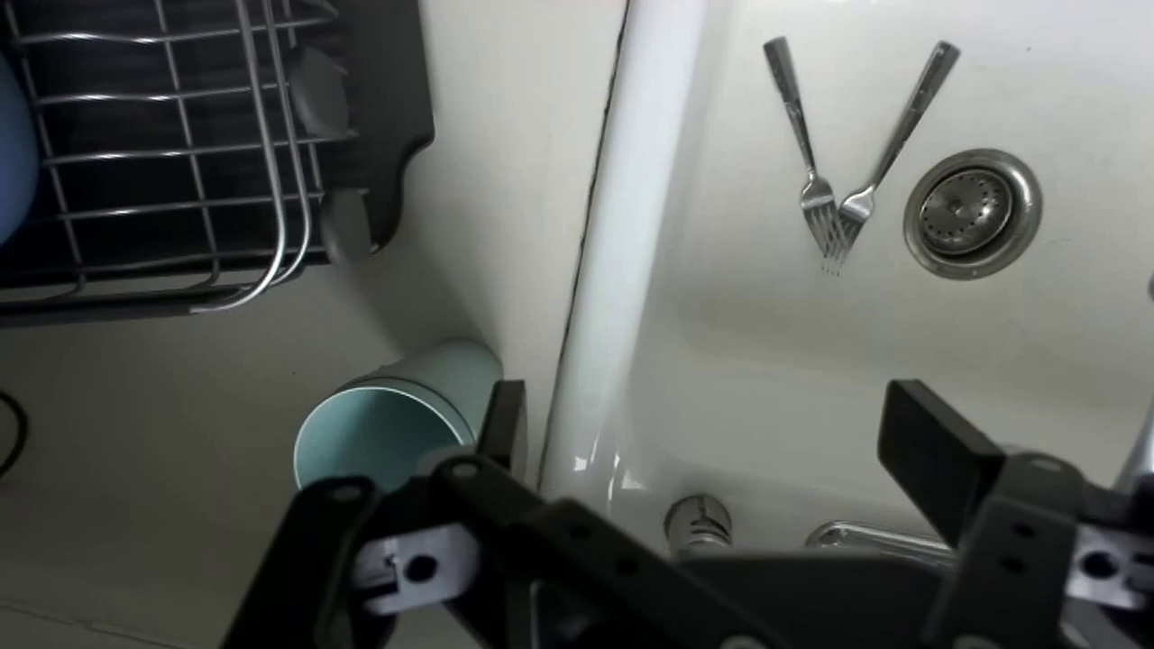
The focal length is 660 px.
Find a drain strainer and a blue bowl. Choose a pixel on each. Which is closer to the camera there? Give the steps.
Drain strainer: at (967, 204), depth: about 58.1 cm
Blue bowl: at (18, 136), depth: about 35.3 cm
Compare the depths: 35.3 < 58.1
Closer to the camera: blue bowl
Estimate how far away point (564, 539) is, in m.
0.090
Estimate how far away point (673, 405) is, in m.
0.614
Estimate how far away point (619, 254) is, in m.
0.409
